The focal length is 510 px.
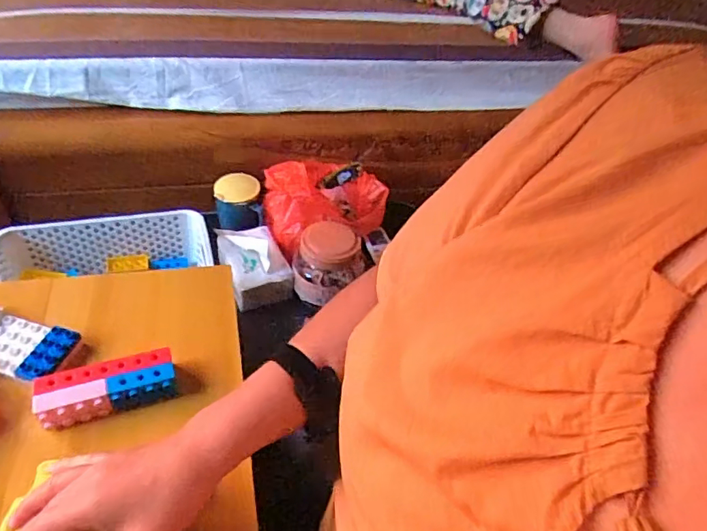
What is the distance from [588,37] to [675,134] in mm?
1044

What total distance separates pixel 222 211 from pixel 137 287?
0.439 meters

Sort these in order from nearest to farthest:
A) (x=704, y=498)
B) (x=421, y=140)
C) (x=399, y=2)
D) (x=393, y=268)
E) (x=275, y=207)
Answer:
(x=704, y=498) < (x=393, y=268) < (x=275, y=207) < (x=421, y=140) < (x=399, y=2)

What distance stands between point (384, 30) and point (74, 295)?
0.802m

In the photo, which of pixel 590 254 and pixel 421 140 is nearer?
pixel 590 254

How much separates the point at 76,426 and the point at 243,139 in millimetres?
610

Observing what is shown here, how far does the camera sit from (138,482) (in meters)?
0.351

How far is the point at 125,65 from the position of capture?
865 millimetres

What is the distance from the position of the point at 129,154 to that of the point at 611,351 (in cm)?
89.7

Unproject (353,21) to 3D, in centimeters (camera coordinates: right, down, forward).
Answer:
(-0.1, -50.7, 106.3)

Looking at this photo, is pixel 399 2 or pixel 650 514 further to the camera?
pixel 399 2

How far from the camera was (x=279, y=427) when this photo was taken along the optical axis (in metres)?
0.405

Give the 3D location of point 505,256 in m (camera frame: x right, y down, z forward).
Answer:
(0.071, -0.004, 0.244)

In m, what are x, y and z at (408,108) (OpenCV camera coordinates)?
(0.109, -0.315, 1.032)

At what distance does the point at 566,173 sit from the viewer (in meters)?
0.233

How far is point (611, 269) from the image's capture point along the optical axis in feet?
0.685

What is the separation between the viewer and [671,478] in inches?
6.95

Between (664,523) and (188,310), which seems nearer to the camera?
(664,523)

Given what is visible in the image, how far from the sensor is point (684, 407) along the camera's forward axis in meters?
0.179

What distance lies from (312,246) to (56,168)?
50.6 cm

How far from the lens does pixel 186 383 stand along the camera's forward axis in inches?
20.87

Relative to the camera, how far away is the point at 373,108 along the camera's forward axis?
3.305 ft

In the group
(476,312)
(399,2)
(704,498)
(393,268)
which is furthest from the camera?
(399,2)
